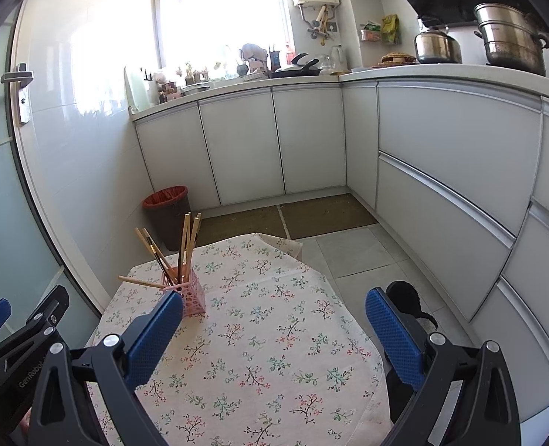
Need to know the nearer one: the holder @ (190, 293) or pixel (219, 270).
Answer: The holder @ (190, 293) is nearer the lens.
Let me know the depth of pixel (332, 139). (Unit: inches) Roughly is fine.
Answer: Maybe 49 in.
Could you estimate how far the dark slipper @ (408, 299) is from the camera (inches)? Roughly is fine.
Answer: Maybe 22 in.
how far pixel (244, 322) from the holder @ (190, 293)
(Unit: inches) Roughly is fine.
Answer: approx 5 in
